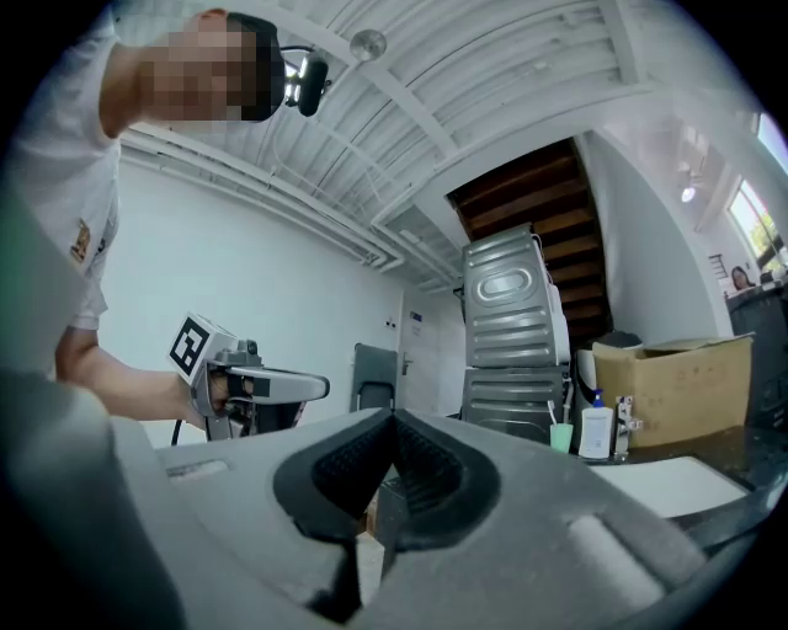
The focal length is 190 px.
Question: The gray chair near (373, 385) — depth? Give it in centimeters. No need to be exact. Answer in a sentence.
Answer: The depth is 200 centimetres.

